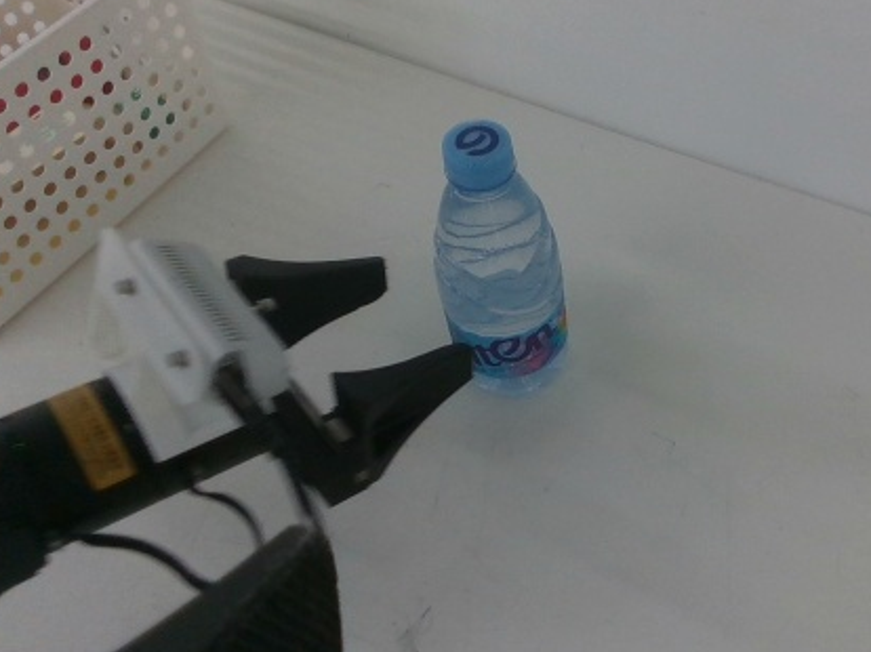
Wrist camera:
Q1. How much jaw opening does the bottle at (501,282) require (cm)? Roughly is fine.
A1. 6 centimeters

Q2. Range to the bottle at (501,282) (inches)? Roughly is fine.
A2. 18 inches

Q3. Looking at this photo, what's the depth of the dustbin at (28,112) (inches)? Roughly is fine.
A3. 21 inches

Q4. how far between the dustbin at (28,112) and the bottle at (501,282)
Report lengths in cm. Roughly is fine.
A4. 29 centimeters

